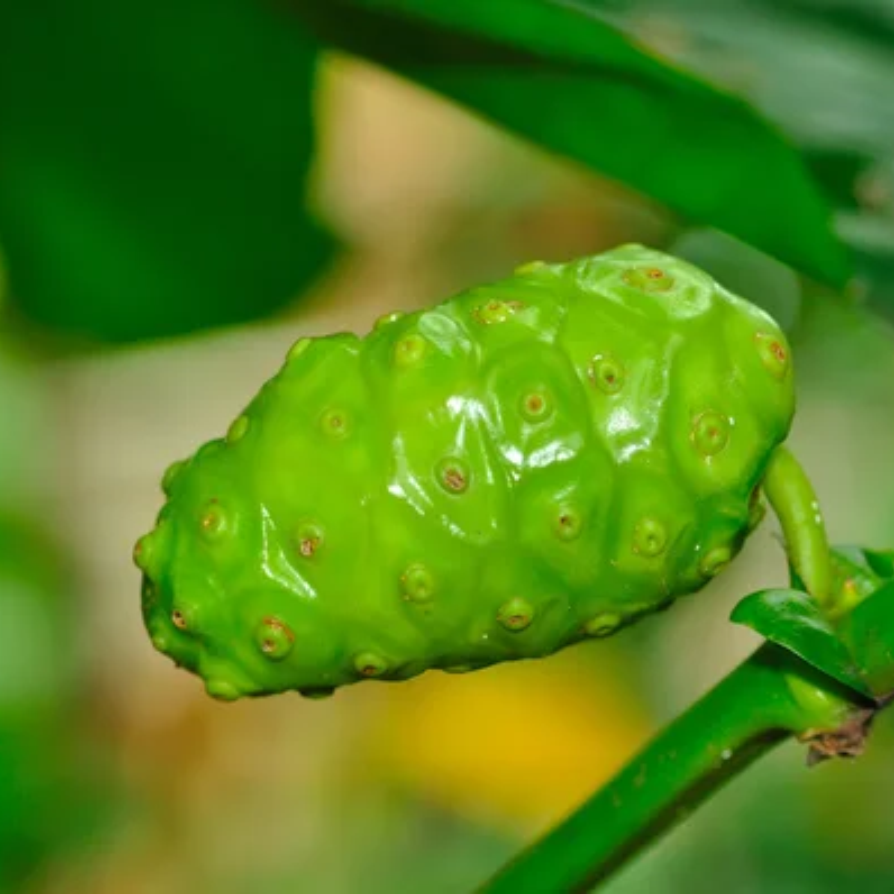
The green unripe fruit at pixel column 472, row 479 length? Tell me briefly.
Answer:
6.1 centimeters end to end.
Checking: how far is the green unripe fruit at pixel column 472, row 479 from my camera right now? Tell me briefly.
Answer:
20.8 centimeters from the camera.
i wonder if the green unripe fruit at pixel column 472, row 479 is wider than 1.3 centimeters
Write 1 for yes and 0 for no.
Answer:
1
